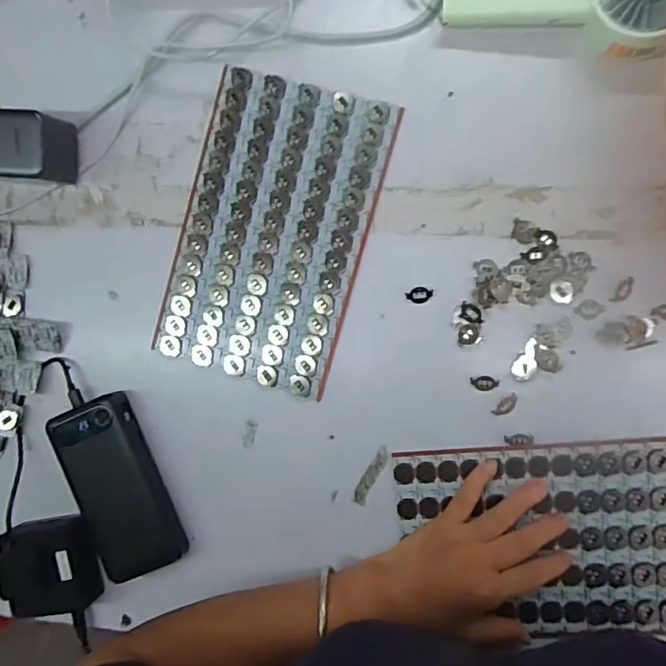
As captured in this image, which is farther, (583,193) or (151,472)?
(151,472)

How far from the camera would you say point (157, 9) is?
18.46 inches

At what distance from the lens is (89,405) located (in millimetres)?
470

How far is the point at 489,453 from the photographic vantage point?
45.1 cm

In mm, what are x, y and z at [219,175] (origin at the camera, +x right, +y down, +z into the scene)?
(-98, -136, 471)

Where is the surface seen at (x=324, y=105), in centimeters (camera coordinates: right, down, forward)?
(-0.7, -19.0, 45.8)

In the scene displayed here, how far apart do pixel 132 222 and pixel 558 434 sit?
40.5 centimetres

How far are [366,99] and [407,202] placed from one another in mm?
92

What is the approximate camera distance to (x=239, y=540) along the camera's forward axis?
47.9 centimetres

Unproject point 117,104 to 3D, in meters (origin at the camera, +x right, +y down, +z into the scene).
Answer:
(-0.188, -0.200, 0.478)

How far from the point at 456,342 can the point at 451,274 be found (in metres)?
0.056

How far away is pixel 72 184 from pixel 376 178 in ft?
0.890

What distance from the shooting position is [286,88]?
0.462 m

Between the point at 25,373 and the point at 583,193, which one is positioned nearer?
the point at 583,193

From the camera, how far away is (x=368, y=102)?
452 millimetres

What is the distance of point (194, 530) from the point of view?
481 mm

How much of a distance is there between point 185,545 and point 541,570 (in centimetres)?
29.8

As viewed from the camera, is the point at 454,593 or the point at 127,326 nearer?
the point at 454,593

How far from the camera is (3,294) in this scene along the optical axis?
1.616 feet

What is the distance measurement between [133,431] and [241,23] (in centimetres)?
36.2

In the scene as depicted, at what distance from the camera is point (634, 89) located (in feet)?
1.352
